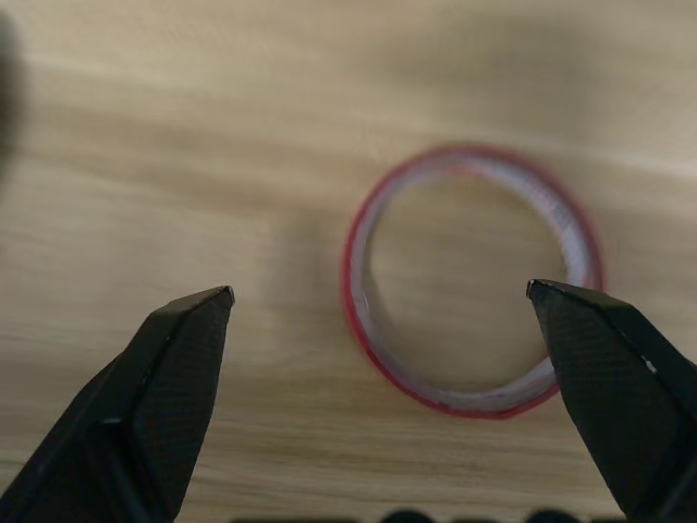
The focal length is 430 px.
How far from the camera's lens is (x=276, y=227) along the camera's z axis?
14.0 centimetres

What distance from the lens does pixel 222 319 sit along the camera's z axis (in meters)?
0.099

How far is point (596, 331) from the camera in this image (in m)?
0.079

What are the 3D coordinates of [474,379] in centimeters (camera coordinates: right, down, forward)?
(4.2, 3.8, 13.8)

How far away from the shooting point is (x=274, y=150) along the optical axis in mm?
144

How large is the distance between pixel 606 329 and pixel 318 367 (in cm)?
8.1

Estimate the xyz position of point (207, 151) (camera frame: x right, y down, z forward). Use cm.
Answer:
(-4.5, -3.6, 14.1)

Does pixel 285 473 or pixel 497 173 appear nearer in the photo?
pixel 285 473

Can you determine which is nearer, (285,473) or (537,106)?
(285,473)

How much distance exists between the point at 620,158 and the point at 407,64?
0.086 m

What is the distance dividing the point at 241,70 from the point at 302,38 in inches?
0.97

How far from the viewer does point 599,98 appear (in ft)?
0.526

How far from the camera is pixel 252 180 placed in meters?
0.141

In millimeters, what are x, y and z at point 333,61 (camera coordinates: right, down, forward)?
(-4, -71, 150)

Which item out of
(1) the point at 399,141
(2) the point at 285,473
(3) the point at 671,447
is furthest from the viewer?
(1) the point at 399,141

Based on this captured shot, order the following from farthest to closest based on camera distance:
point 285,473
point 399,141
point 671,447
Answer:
point 399,141, point 285,473, point 671,447

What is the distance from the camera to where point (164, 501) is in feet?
0.223

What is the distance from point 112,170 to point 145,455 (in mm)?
103

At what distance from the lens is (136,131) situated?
139mm

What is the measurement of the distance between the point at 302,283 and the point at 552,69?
0.124m

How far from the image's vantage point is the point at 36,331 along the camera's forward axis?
0.125 metres

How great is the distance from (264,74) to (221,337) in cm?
9.5

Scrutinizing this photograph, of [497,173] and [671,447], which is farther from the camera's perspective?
[497,173]
